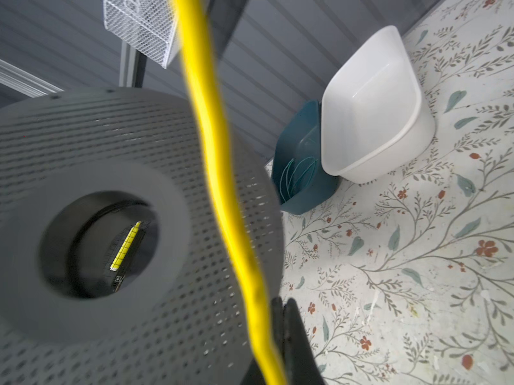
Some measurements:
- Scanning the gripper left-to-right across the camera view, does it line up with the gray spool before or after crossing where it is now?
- Before
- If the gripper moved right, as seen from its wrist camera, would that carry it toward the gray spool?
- No
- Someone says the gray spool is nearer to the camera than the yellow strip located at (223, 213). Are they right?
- No
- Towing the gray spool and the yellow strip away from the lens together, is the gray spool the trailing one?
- No
